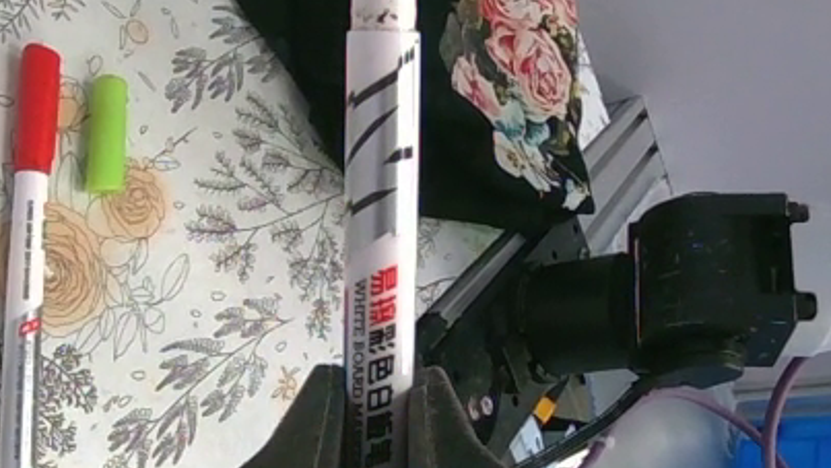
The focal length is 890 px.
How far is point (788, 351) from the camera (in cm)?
41.0
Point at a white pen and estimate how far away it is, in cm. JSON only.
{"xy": [382, 141], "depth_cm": 11.7}
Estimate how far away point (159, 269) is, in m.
0.31
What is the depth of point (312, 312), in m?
0.37
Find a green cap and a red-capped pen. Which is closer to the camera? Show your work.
Green cap: at (106, 132), depth ≈ 29.5 cm
Red-capped pen: at (23, 285), depth ≈ 26.1 cm
Compare the depths: 26.1 < 29.5
Closer: red-capped pen
